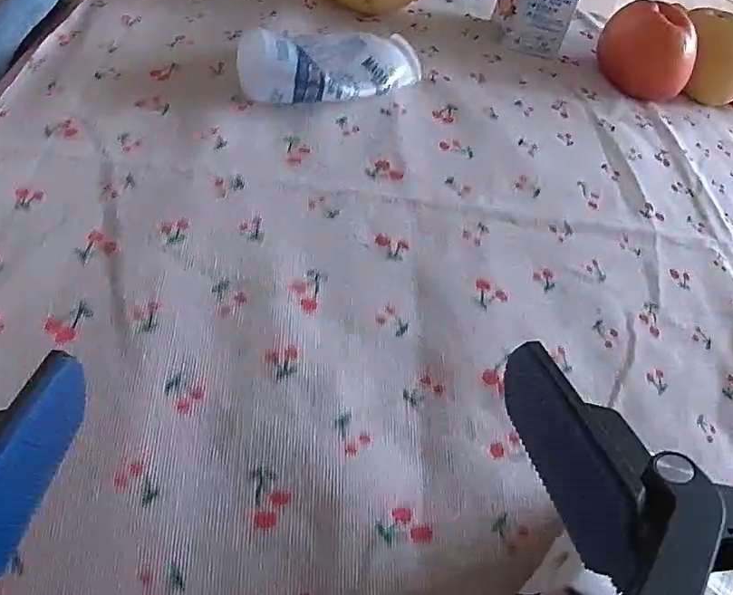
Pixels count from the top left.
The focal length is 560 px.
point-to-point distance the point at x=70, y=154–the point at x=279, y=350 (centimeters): 12.8
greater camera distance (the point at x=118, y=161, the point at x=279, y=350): point at x=118, y=161
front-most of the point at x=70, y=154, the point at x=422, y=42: point at x=70, y=154
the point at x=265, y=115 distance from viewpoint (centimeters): 24.9
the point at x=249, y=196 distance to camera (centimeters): 21.6
